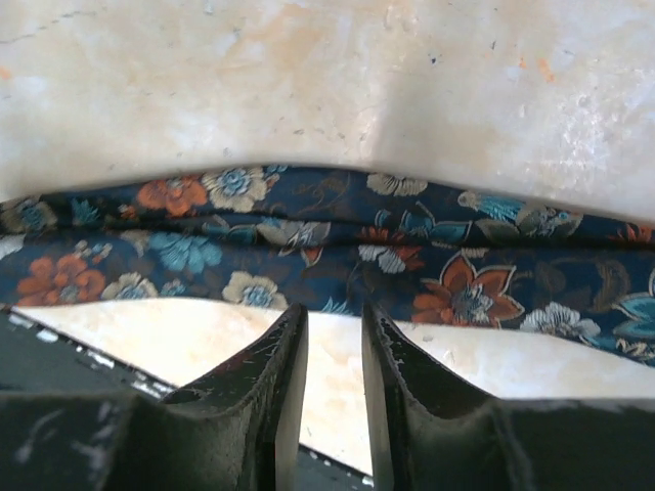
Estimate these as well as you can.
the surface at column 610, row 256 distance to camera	12.9 centimeters
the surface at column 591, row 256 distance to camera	13.1 centimeters
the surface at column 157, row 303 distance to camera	20.6 centimeters
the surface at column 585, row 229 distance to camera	13.3 centimeters
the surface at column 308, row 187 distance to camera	15.3 centimeters
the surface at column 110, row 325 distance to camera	22.2 centimeters
